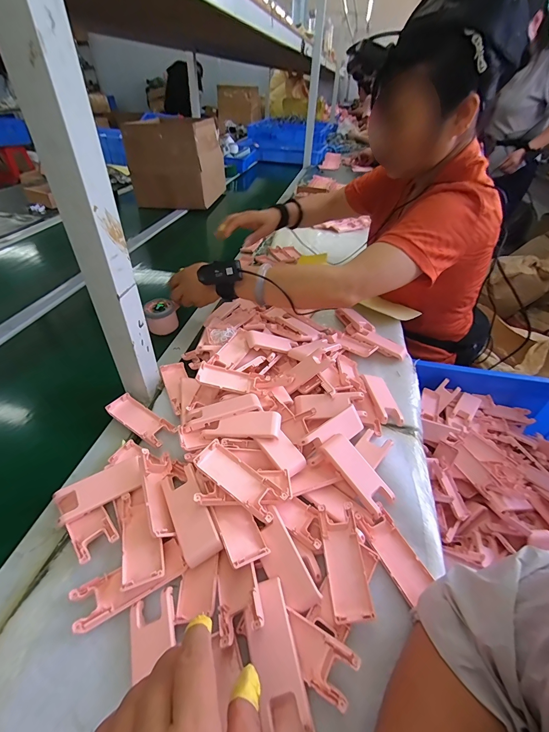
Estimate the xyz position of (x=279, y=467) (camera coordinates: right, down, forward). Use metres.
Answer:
(0.006, 0.121, 0.391)

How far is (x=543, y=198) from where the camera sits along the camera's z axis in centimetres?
212.4

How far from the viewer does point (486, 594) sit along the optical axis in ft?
0.815

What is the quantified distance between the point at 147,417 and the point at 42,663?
0.857ft

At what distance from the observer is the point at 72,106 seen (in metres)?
0.276

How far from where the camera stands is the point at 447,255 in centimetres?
57.7

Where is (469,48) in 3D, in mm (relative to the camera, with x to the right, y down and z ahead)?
(287, -468, 480)

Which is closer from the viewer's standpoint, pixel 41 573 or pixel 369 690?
pixel 369 690

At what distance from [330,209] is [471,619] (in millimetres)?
860

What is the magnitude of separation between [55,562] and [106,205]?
36.7 cm

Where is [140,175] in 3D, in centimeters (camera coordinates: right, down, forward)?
(-48.9, -69.7, 119.3)

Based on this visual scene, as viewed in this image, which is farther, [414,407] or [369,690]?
[414,407]

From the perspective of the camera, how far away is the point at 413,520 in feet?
1.251

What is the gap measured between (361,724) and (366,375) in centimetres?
41.2

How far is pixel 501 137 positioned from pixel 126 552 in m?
2.155

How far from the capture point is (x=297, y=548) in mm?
341

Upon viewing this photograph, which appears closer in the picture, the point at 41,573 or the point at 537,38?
the point at 41,573

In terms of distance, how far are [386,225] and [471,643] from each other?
28.29 inches

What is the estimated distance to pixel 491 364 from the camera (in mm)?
1001

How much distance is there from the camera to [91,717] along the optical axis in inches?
10.17

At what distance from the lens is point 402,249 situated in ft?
1.758

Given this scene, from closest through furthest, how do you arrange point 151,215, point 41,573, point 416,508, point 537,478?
point 41,573
point 416,508
point 537,478
point 151,215

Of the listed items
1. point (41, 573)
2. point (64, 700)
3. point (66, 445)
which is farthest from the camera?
point (66, 445)
